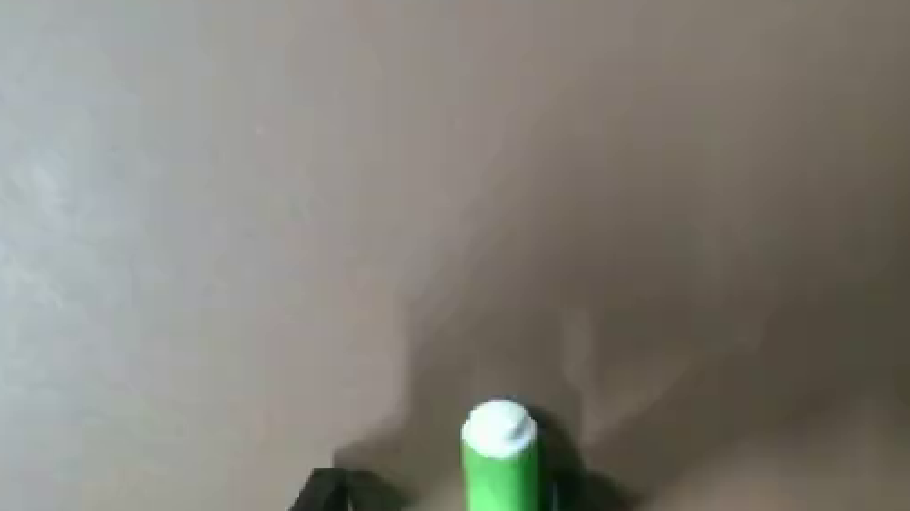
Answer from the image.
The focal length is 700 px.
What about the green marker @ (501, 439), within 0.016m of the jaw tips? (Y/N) N
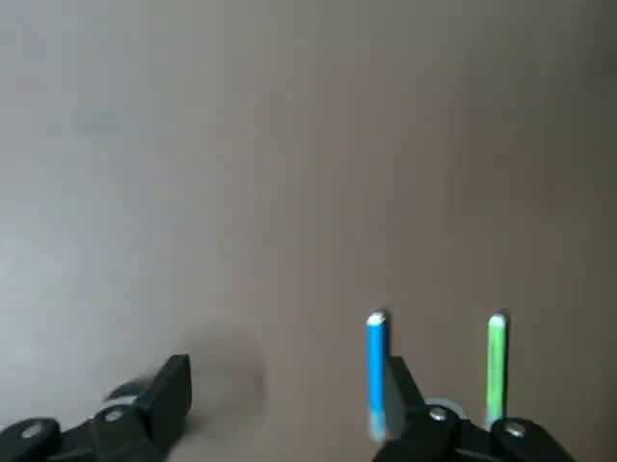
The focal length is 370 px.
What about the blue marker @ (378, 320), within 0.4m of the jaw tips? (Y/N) Y
